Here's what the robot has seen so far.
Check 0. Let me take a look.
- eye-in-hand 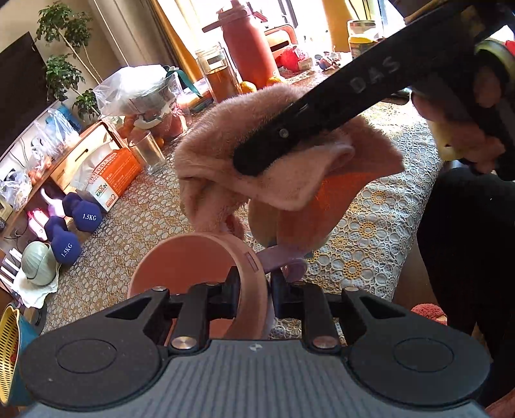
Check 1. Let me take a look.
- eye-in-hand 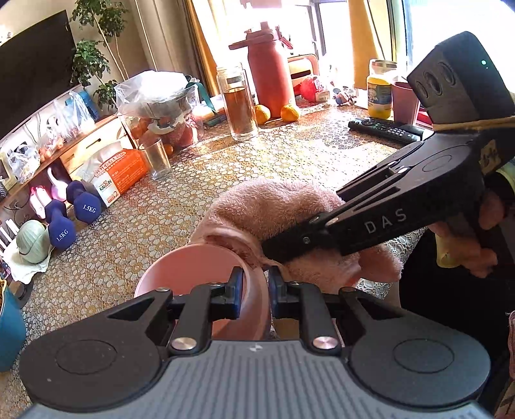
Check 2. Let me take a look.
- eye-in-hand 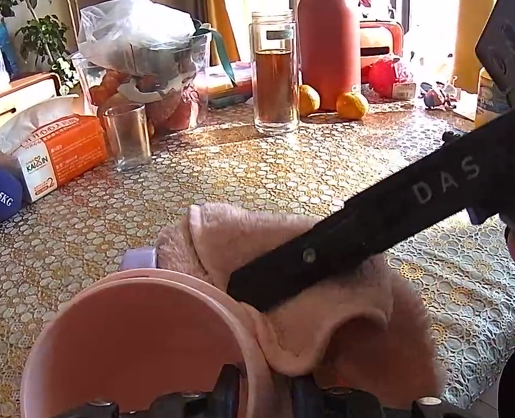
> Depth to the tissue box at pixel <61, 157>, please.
about 46.6 cm
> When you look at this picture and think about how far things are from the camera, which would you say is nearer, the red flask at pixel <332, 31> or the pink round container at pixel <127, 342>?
the pink round container
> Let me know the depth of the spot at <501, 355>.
about 24.3 cm
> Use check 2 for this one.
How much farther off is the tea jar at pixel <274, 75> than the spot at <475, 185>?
about 42.0 cm
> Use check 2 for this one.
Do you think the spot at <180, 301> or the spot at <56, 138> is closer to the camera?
the spot at <180, 301>
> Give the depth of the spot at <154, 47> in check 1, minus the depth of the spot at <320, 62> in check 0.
75.3 cm
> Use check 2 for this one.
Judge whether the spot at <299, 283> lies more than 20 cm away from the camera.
no
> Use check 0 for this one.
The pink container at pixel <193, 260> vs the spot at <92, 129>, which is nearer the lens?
the pink container at pixel <193, 260>
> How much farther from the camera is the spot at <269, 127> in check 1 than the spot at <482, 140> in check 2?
44.5 cm
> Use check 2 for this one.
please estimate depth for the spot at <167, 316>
about 15.1 cm
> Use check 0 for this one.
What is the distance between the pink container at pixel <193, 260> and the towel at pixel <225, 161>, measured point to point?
about 7.2 cm
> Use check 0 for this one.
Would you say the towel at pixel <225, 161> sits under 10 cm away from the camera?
no
